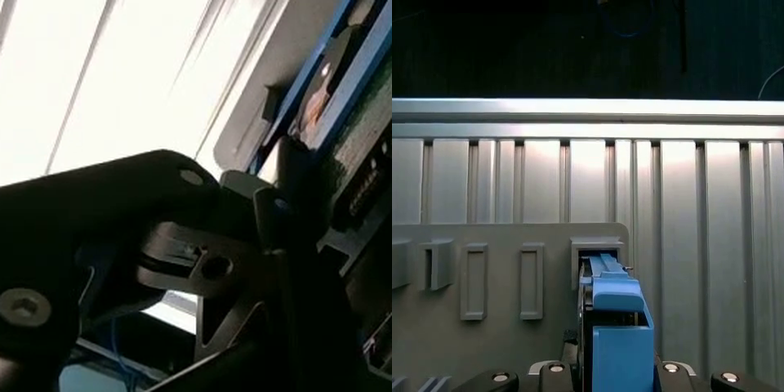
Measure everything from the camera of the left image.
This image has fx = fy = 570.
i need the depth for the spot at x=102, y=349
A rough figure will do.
I'd say 116 centimeters.
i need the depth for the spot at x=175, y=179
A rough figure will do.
I'd say 11 centimeters.
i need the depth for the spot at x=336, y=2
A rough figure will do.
I'd say 23 centimeters.
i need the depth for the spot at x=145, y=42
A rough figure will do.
I'd say 26 centimeters.
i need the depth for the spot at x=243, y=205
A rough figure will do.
I'd say 12 centimeters.
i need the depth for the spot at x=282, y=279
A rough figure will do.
I'd say 9 centimeters.
